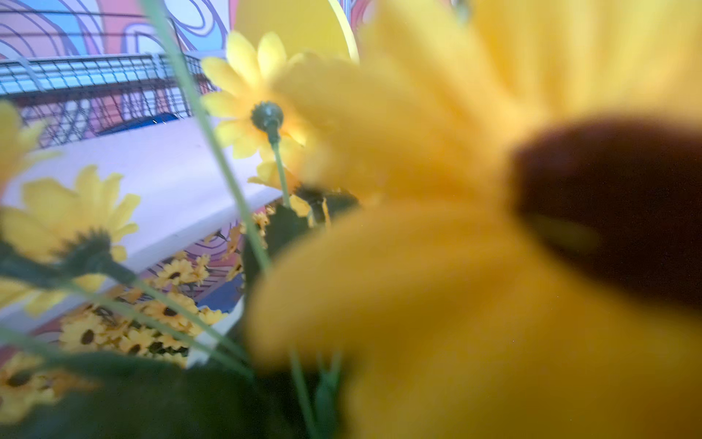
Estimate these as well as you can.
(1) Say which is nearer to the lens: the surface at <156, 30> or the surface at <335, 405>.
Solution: The surface at <335, 405>.
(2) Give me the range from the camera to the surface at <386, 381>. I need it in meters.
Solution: ~0.064 meters.
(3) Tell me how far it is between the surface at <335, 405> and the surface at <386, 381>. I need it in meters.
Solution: ~0.014 meters.
